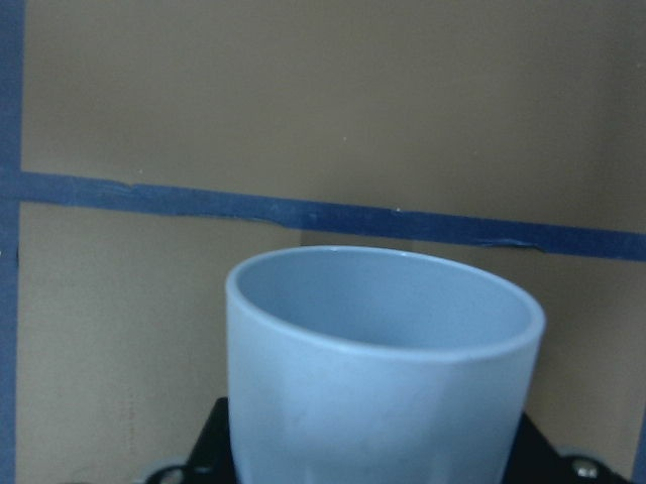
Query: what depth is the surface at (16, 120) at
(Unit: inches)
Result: roughly 5.9 inches
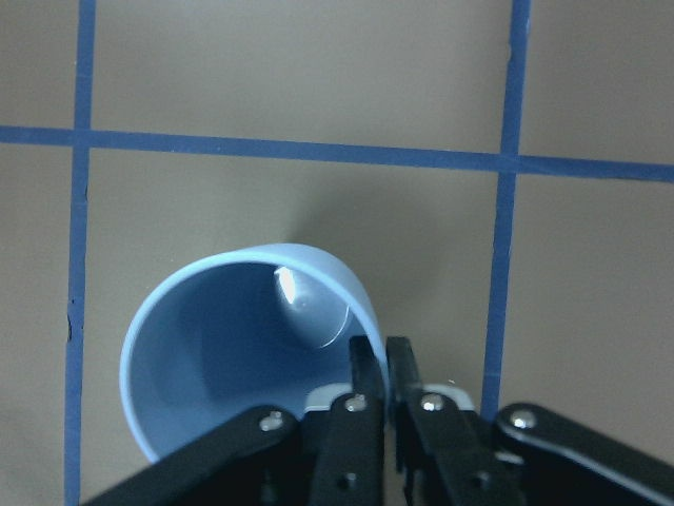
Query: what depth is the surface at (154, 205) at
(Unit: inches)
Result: roughly 10.8 inches
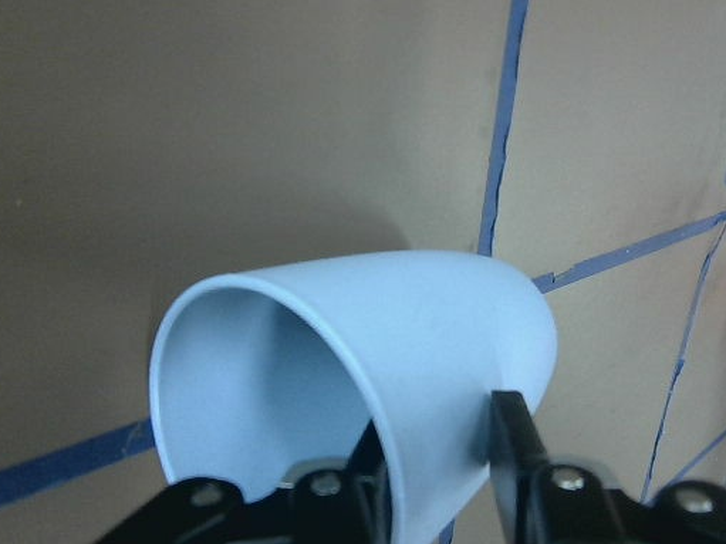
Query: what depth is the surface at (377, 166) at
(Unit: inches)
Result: roughly 8.0 inches
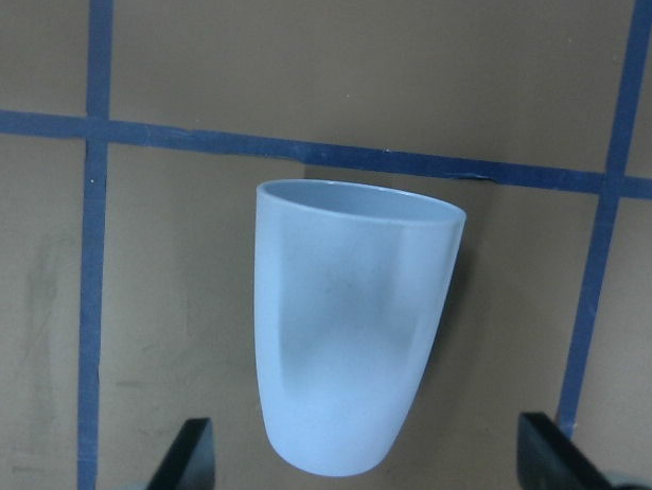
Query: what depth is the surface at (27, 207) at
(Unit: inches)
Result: roughly 8.7 inches
